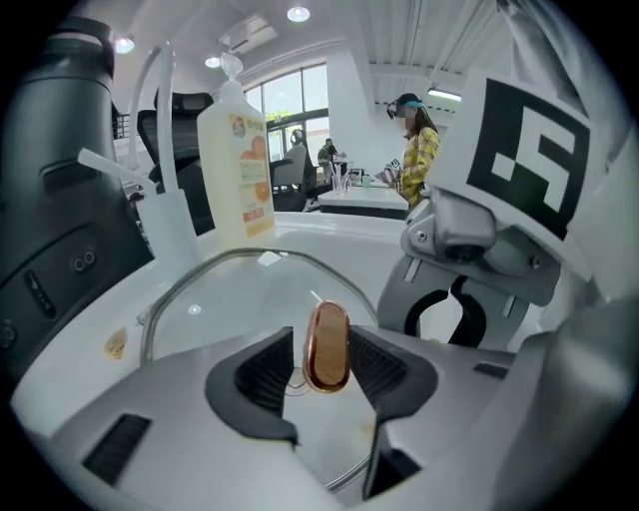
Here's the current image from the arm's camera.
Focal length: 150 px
Please report the distance between the lens and the spot at column 367, row 287. (Unit: centimetres) Digits only.
Answer:
27.9
Where in the image do you see a pale yellow soap bottle, and how far from the camera (in centimetres)? If it isn't there, say N/A.
Answer:
column 238, row 165, 17.5cm
